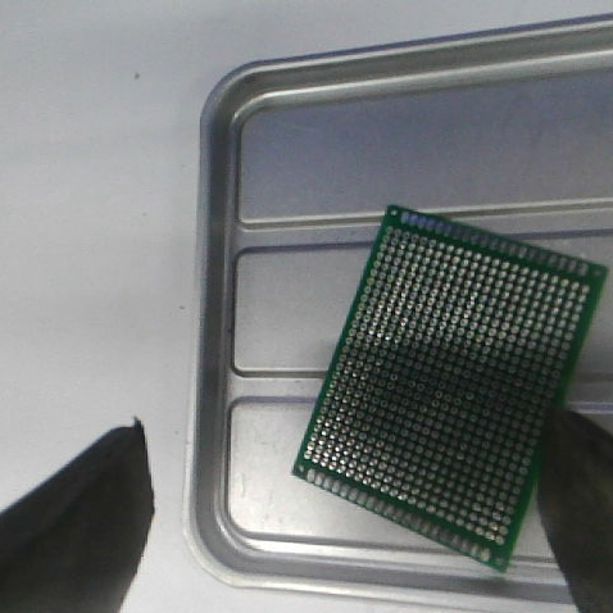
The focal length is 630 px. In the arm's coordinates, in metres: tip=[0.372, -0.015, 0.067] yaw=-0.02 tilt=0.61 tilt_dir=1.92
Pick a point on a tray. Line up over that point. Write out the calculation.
Tray: pixel (587, 140)
Where the gripper would land: (397, 452)
Gap right in the picture: about 0.055 m
Gap up in the picture: about 0.081 m
Picture right, in the arm's axes = (cos(yaw), sin(yaw)) = (cos(-0.02), sin(-0.02)) = (1.000, -0.020)
Picture up, in the arm's axes = (-sin(yaw), cos(yaw)) = (0.020, 1.000)
Move = gap right * picture right + gap up * picture up = 0.055 * (1.000, -0.020) + 0.081 * (0.020, 1.000) = (0.057, 0.080) m
New position = tip + move = (0.372, -0.015) + (0.057, 0.080) = (0.429, 0.065) m
Distance to move = sqrt(0.057^2 + 0.080^2) = 0.098 m
Lined up before the move (within 0.02 m)? 0.098 >= 0.02, so no
